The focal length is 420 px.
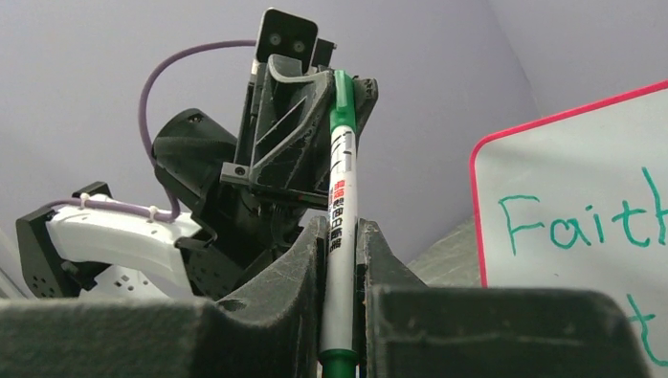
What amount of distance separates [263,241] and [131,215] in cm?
17.3

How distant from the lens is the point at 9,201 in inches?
27.08

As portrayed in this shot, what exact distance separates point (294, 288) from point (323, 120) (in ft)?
0.407

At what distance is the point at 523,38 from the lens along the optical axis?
825 mm

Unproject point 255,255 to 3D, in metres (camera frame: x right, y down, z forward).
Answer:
(-0.062, 0.053, 0.339)

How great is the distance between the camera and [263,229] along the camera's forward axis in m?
0.320

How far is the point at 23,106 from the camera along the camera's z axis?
0.680m

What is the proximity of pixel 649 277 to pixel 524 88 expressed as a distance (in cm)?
73.8

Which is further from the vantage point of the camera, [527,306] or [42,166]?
[42,166]

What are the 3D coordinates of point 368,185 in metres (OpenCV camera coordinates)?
(0.071, -0.008, 0.826)

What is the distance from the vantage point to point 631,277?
0.264 metres

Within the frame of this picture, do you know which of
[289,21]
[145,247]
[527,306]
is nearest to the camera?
[527,306]

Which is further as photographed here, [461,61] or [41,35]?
[461,61]

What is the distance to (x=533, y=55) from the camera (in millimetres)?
828

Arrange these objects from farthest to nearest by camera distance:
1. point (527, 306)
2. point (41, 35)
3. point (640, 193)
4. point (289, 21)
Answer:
point (41, 35), point (289, 21), point (640, 193), point (527, 306)

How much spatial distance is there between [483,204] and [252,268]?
0.206m

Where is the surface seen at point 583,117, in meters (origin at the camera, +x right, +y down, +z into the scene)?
(0.188, -0.054, 0.297)

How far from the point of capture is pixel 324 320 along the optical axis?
108mm

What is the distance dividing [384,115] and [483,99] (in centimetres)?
23.5

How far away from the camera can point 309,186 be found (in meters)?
0.237

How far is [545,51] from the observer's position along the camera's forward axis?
0.792m

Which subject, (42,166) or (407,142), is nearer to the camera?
(42,166)

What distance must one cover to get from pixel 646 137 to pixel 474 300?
1.001 feet
